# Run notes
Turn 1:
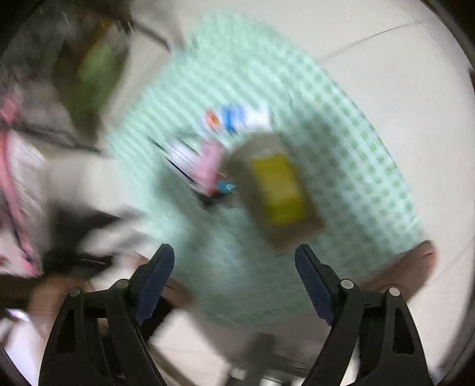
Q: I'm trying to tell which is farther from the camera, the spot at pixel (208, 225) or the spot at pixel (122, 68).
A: The spot at pixel (122, 68).
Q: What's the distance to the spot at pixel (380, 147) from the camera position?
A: 0.231 m.
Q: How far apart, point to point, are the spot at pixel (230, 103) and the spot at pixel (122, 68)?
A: 0.523 m.
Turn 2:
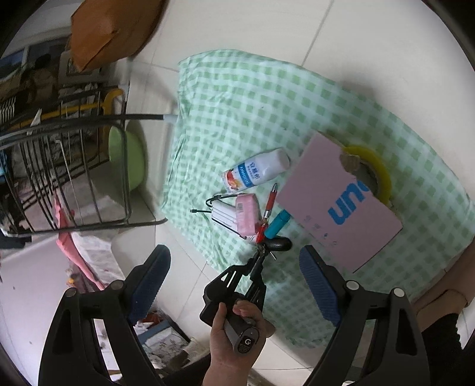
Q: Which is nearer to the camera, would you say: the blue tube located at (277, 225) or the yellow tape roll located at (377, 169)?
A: The yellow tape roll.
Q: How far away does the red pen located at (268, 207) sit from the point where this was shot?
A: 0.345 m.
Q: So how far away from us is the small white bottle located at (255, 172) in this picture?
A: 0.295 m.
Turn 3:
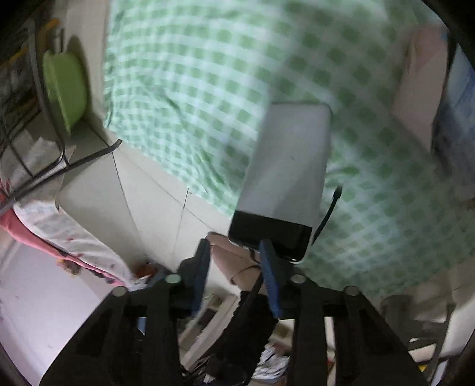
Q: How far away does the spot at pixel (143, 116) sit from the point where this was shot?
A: 0.247 m.
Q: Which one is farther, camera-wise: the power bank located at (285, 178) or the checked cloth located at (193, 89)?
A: The checked cloth.
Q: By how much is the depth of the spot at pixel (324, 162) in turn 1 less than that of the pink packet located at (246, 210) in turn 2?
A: 0.085 m.
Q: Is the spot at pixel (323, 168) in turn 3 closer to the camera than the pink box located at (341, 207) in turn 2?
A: Yes.
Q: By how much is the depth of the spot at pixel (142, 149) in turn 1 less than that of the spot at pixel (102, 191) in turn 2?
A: 0.235 m.
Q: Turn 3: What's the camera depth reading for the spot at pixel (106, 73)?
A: 0.198 m.
